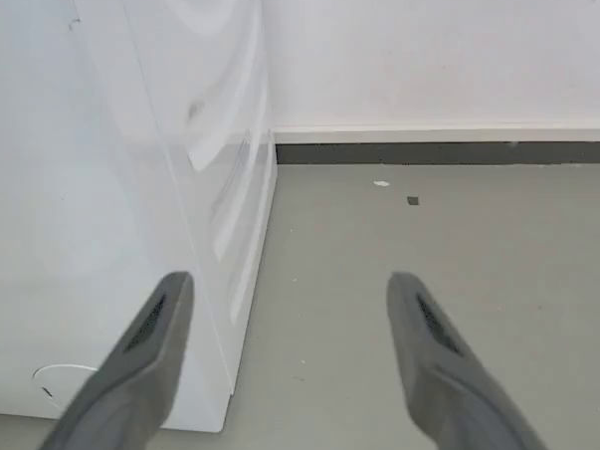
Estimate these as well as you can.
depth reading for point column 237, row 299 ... 54 cm.
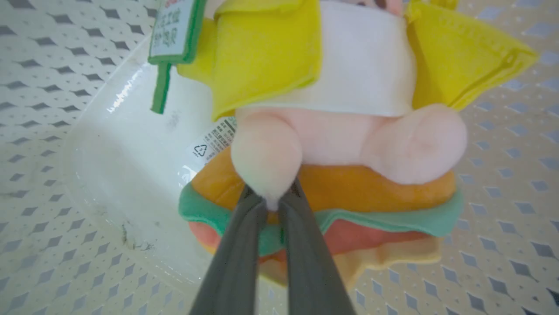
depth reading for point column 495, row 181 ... 11 cm.
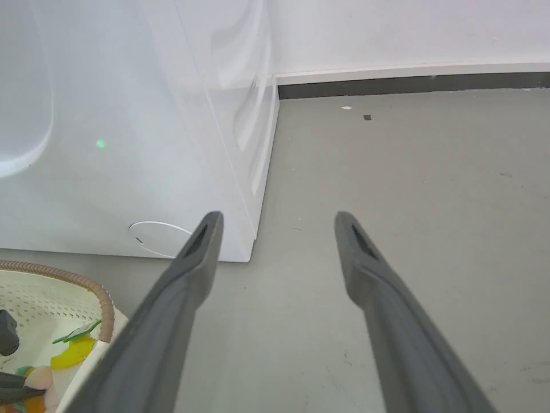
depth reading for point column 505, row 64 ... 62 cm.
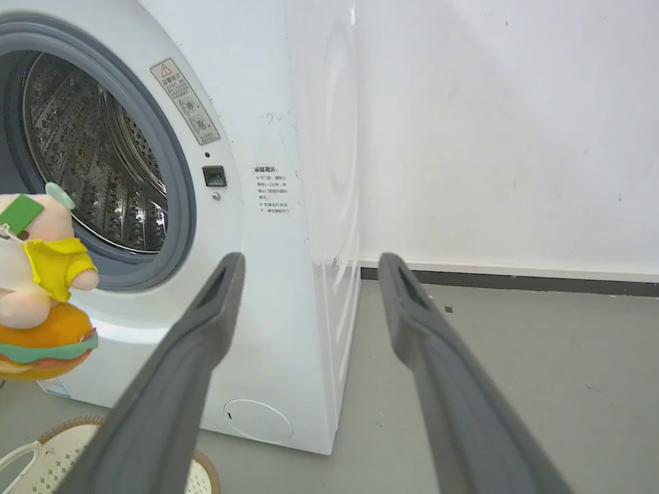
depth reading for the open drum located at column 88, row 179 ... 57 cm.
